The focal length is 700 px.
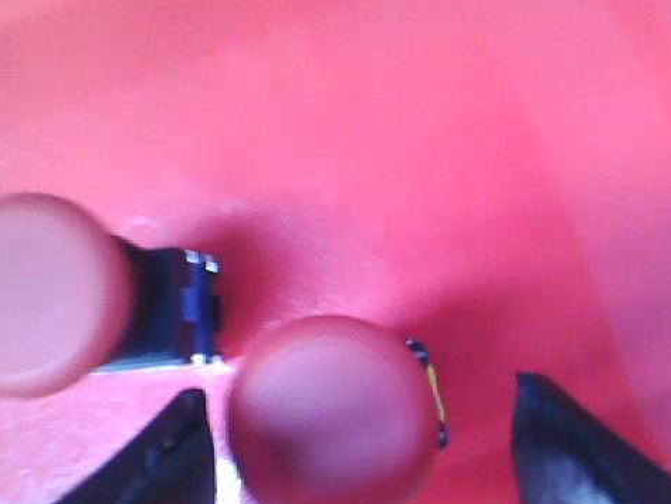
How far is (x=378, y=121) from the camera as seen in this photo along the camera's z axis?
207 mm

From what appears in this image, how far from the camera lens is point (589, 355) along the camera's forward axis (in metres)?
0.190

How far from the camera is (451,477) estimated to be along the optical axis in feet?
0.622

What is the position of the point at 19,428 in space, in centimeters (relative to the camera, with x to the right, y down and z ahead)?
(-9.0, 5.0, 20.3)

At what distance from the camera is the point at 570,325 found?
19.2 centimetres

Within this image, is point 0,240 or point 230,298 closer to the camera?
point 0,240

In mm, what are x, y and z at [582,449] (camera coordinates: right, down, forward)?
(31, 25, 88)

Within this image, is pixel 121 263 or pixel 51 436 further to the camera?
pixel 51 436

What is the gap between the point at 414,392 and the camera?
4.73 inches

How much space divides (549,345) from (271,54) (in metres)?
0.119

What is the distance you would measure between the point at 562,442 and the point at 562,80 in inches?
5.53

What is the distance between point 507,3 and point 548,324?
9.6 cm

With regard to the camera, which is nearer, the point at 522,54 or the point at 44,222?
the point at 44,222

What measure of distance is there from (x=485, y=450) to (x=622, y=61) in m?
0.118

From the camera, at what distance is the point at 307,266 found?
202 millimetres

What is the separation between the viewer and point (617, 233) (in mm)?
195

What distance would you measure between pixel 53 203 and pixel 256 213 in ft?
0.267

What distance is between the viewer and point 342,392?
0.393 ft

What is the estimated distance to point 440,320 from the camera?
0.643 ft

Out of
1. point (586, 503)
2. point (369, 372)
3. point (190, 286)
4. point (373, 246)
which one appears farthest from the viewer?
point (373, 246)

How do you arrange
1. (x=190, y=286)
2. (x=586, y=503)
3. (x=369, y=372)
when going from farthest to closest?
(x=190, y=286) → (x=369, y=372) → (x=586, y=503)

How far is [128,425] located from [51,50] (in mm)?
117

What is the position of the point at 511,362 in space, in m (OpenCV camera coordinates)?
(0.049, 0.031, 0.192)
